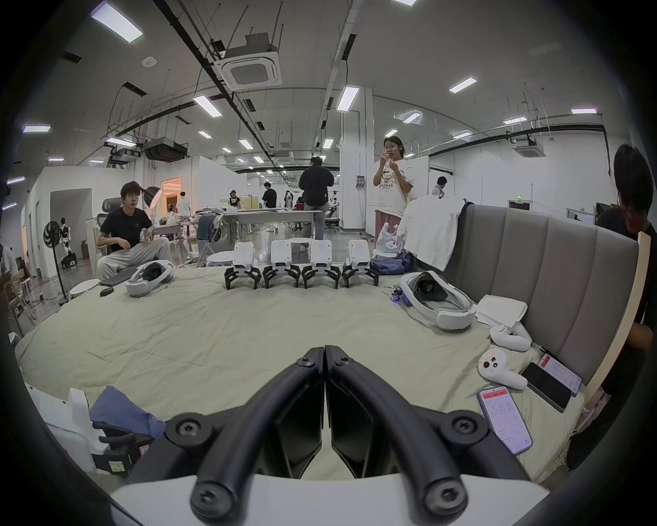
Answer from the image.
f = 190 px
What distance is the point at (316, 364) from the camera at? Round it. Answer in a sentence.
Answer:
The z-distance from the camera to the point at (316, 364) is 8cm.
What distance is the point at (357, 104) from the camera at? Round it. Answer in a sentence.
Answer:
The z-distance from the camera to the point at (357, 104) is 499cm.
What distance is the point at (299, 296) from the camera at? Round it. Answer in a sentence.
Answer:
The z-distance from the camera to the point at (299, 296) is 70cm.
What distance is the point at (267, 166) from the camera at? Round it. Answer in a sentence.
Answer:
The z-distance from the camera to the point at (267, 166) is 731cm.
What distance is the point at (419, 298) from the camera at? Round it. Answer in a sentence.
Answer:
The z-distance from the camera to the point at (419, 298) is 66cm.
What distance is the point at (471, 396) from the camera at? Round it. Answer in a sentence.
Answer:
The z-distance from the camera to the point at (471, 396) is 24cm.
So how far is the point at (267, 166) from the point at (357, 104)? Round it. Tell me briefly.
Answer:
Straight-line distance, the point at (267, 166) to the point at (357, 104): 438cm.
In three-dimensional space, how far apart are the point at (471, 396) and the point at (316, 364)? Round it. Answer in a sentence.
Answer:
From the point at (471, 396) to the point at (316, 364) it is 38cm.
